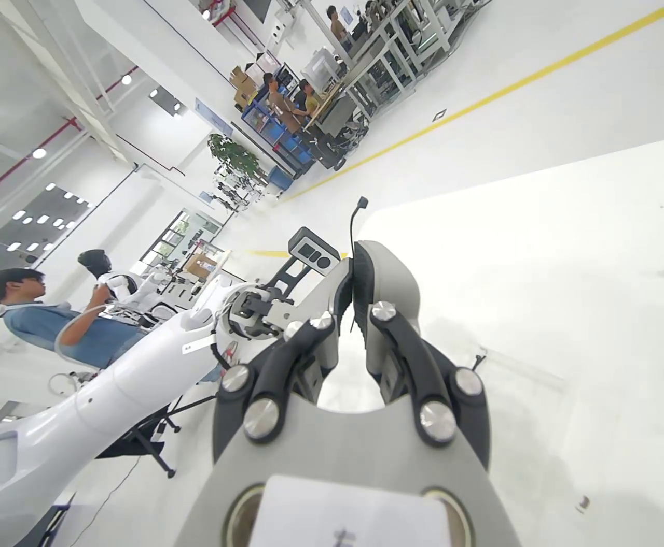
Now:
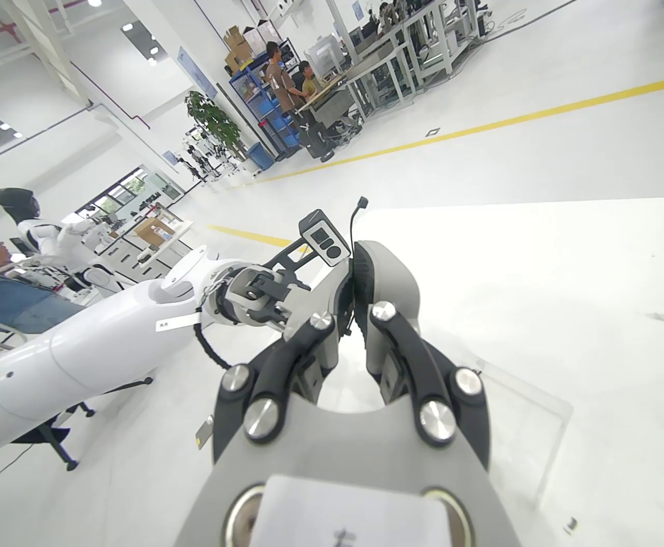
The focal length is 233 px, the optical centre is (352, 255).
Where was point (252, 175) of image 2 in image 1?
[276, 197]
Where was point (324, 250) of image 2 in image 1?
[315, 262]
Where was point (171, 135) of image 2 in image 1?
[203, 177]
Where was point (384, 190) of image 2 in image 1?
[395, 185]
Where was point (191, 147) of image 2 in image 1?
[220, 183]
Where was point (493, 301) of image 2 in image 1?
[493, 283]
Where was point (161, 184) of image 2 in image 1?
[202, 222]
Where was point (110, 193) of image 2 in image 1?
[163, 239]
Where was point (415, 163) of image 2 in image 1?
[426, 151]
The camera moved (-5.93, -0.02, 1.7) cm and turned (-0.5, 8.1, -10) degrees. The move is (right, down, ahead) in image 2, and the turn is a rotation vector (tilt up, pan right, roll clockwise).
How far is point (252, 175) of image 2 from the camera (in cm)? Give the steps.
Same point in image 1: (276, 197)
Lens distortion: small
Without the rotation = (276, 197) rotated by (0.5, -8.1, 10) degrees = (250, 176)
Shift in x = 250 - 252 = -2 px, too small to triangulate
Depth by eye ≈ 519.5 cm
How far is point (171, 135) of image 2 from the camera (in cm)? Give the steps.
Same point in image 1: (203, 177)
Lens distortion: small
Without the rotation = (203, 177) rotated by (0.5, -8.1, 10) degrees = (170, 136)
Shift in x = 170 - 171 = -1 px, too small to triangulate
Depth by eye ≈ 555.9 cm
